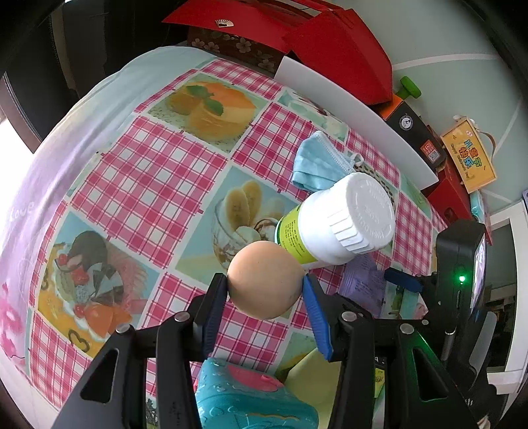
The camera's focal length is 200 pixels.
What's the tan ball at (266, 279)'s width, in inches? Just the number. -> 1.8
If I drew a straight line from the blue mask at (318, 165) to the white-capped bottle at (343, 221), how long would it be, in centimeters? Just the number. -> 12.6
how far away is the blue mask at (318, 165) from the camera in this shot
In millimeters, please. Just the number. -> 212
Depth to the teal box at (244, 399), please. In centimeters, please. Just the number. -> 7.8
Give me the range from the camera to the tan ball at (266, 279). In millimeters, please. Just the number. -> 113
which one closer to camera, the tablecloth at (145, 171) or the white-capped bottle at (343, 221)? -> white-capped bottle
